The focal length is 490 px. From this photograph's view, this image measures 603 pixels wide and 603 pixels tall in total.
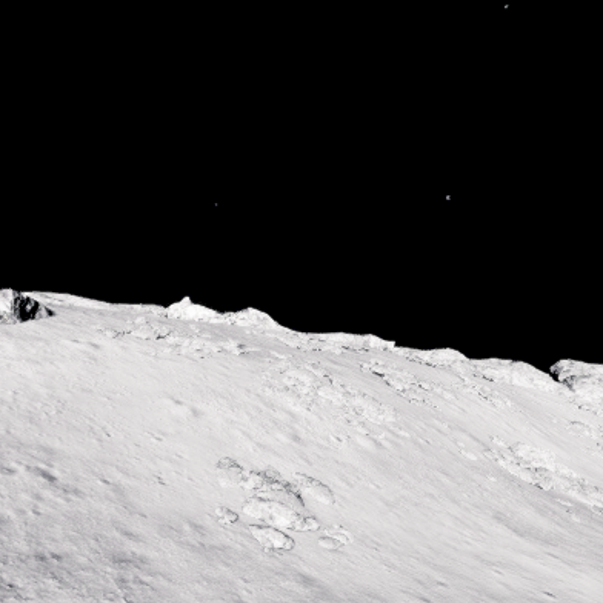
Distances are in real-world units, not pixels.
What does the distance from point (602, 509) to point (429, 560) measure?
665 inches

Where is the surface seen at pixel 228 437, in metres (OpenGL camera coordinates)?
(-3.10, -5.83, -20.11)

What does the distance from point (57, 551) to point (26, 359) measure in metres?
14.8

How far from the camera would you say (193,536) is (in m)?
12.8

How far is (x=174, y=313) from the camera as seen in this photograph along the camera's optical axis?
45153mm

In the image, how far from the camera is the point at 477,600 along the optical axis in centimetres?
1396

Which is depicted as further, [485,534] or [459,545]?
[485,534]

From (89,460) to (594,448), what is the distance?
41702mm

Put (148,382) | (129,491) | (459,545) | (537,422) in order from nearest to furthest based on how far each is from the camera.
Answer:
1. (129,491)
2. (459,545)
3. (148,382)
4. (537,422)

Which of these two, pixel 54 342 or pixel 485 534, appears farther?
pixel 54 342

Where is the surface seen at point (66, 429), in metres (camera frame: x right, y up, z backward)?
(-8.44, -4.69, -16.93)

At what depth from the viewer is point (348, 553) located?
1453 centimetres

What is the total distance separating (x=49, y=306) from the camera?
33497mm

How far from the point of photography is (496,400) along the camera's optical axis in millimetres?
42524

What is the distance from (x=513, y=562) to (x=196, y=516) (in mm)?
11623

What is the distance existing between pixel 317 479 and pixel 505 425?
2391cm

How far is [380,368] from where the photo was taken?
37.0 metres

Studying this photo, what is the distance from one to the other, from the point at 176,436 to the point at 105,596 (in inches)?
373

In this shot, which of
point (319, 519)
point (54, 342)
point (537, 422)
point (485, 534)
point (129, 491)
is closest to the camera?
point (129, 491)

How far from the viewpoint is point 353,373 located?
3516cm

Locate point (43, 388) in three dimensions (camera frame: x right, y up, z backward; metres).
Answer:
(-10.88, -3.76, -19.99)

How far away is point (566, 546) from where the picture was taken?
65.9ft

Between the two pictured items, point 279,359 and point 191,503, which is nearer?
point 191,503
